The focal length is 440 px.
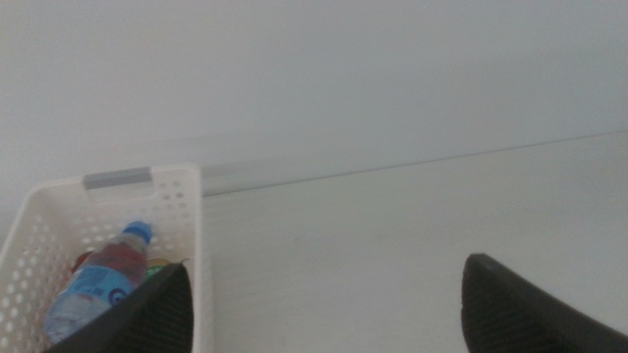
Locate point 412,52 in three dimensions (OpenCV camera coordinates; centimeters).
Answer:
(12.1, -16.4, 57.4)

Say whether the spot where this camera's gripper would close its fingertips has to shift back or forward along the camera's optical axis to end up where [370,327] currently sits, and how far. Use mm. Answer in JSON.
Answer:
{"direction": "forward", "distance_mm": 383}

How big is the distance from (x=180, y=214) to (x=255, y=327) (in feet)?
0.529

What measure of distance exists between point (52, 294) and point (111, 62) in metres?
0.265

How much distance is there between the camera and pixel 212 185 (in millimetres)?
673

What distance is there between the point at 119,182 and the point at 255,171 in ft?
0.713

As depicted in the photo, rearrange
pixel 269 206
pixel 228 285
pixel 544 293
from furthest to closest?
pixel 269 206
pixel 228 285
pixel 544 293

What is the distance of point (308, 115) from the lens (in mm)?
614

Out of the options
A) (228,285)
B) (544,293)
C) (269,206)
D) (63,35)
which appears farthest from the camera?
(269,206)

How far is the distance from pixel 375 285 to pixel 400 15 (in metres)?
0.329

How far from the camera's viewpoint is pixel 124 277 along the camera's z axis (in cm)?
44.0

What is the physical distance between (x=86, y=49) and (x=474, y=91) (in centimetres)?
50.1

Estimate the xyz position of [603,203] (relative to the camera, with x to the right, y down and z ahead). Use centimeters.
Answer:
(39.9, 3.4, 62.5)

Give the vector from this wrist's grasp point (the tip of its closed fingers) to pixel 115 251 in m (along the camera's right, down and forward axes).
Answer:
(-0.216, 0.047, 0.348)

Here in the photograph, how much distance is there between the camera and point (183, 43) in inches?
20.08

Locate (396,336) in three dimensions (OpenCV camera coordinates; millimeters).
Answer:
(86, 175, 493)

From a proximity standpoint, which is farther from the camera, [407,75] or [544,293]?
[407,75]

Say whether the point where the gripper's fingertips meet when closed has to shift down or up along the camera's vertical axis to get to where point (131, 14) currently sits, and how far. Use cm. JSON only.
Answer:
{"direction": "up", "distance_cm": 20.5}

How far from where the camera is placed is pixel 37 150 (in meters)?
0.576

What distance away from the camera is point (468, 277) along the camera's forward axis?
0.372ft

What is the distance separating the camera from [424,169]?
0.699 m

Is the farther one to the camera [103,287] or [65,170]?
[65,170]

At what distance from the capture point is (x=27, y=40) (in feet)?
1.566

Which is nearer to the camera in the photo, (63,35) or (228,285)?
(63,35)

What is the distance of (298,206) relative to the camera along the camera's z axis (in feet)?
2.141

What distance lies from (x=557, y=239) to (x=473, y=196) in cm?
12.2

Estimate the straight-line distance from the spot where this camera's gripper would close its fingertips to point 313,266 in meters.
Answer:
0.460
